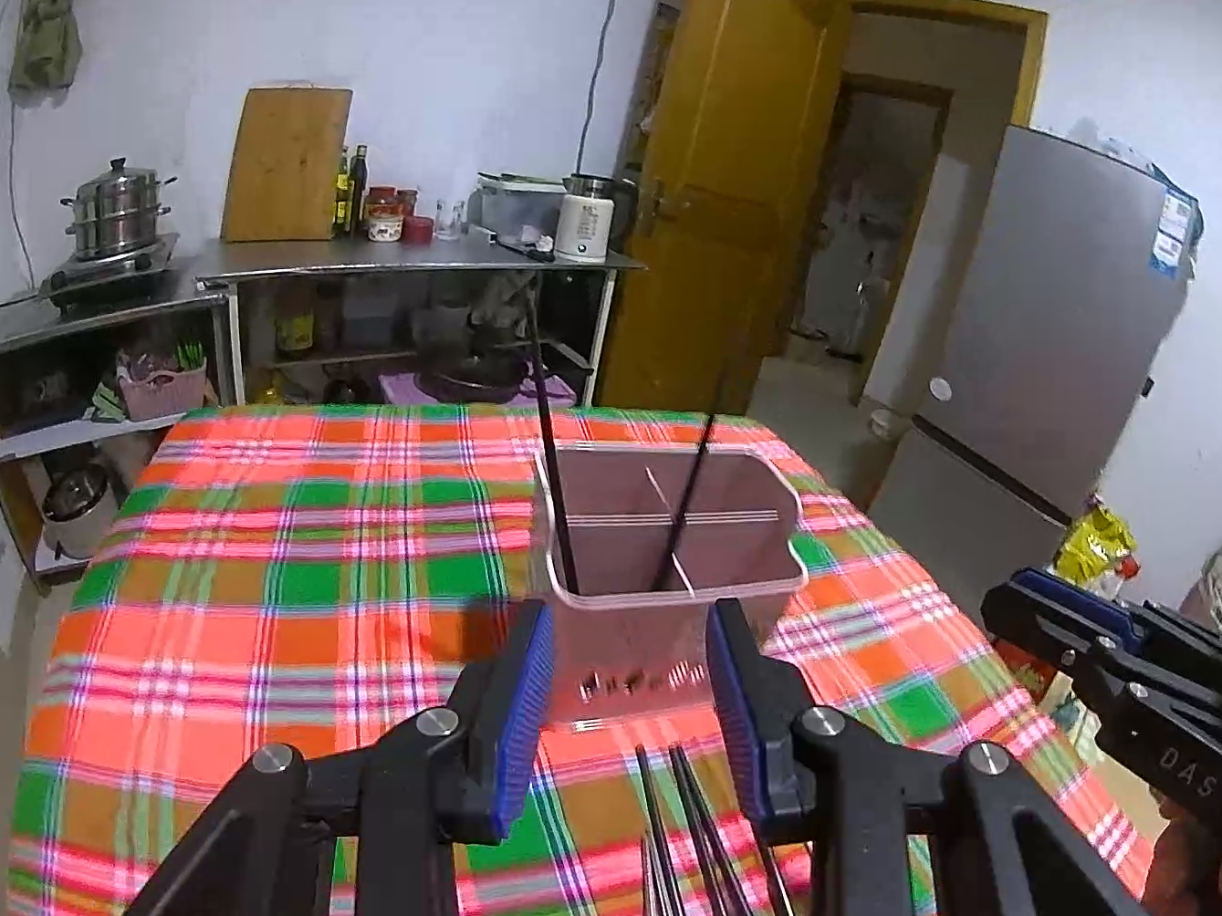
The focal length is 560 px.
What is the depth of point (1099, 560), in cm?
103.1
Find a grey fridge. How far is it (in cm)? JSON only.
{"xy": [1075, 282], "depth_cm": 85.5}
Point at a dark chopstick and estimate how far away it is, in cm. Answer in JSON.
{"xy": [568, 574], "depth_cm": 29.1}
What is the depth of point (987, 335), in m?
1.053
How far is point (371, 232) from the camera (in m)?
1.310
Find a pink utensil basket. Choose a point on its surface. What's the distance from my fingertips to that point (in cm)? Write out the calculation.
Where the fingertips would meet: pixel (634, 615), depth ≈ 13.1 cm
Pink utensil basket: pixel (629, 649), depth ≈ 28.8 cm
Forward = object depth − fingertip depth = 28.8 − 13.1 = 15.7 cm
Right of the fingertips ≈ -0.3 cm
Down from the fingertips ≈ 6.1 cm
Distance = √(forward² + right² + down²) = √(15.7² + (-0.3)² + 6.1²) = 16.8 cm
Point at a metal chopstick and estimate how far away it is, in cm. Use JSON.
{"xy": [689, 784], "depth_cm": 29.1}
